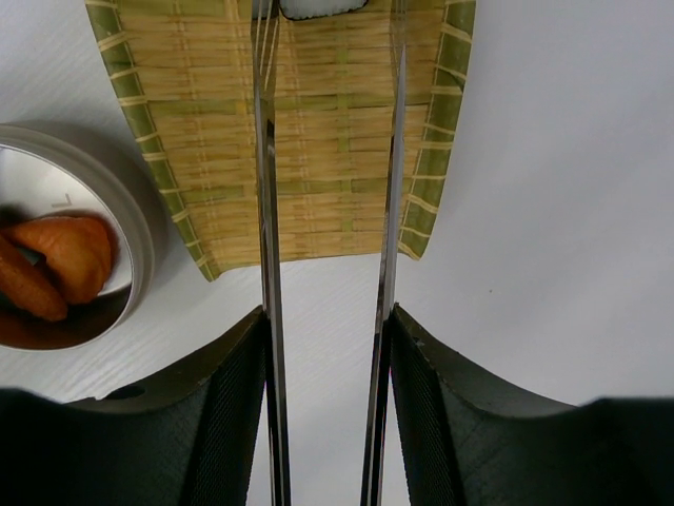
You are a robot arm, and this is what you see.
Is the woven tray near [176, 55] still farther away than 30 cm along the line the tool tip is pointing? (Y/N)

N

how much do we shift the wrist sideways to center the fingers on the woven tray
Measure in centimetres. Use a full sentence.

The lateral offset of the woven tray from the gripper fingertips is 7.3 cm to the left.

